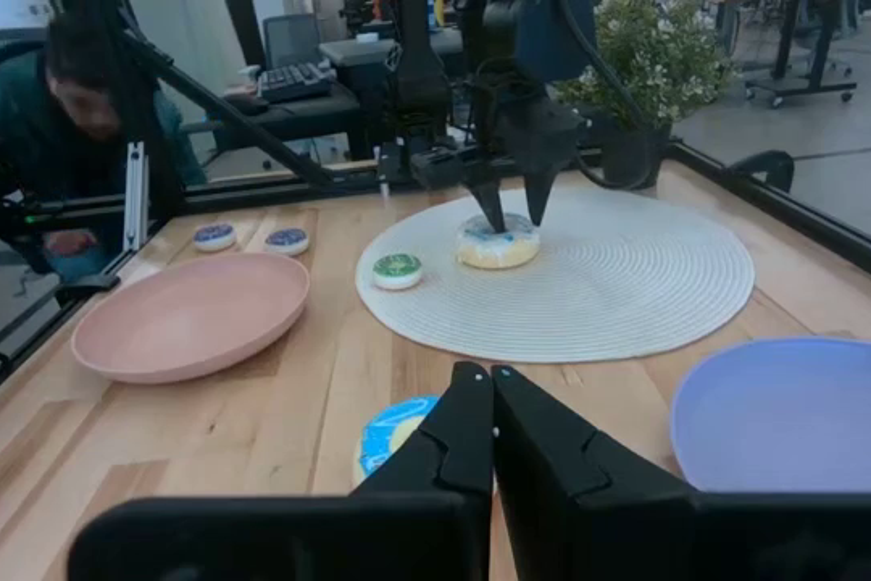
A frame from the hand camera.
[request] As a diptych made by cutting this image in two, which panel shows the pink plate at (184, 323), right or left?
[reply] left
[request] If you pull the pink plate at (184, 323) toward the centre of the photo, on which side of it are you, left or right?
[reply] right
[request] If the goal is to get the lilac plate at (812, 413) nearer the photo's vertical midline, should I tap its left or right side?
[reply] right
